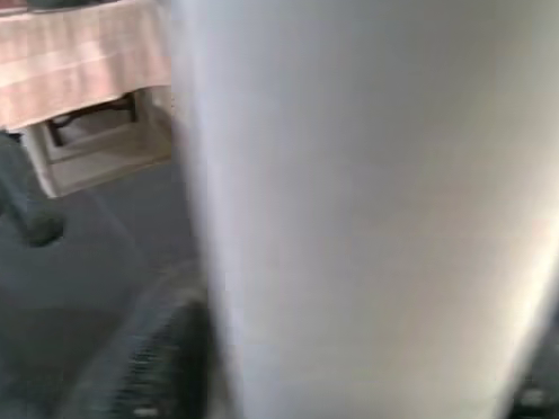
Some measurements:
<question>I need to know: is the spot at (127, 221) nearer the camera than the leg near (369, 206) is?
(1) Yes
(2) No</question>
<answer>2</answer>
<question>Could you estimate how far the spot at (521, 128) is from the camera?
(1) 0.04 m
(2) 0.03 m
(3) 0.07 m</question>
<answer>1</answer>
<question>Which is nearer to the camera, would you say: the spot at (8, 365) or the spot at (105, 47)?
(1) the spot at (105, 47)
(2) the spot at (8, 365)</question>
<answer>2</answer>
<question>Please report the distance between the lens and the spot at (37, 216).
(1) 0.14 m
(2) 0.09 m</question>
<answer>1</answer>
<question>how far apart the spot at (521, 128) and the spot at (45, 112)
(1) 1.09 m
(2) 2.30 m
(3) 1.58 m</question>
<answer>1</answer>
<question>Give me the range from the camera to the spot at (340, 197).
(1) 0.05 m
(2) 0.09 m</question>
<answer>1</answer>
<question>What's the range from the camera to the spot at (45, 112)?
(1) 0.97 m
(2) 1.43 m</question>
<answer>1</answer>
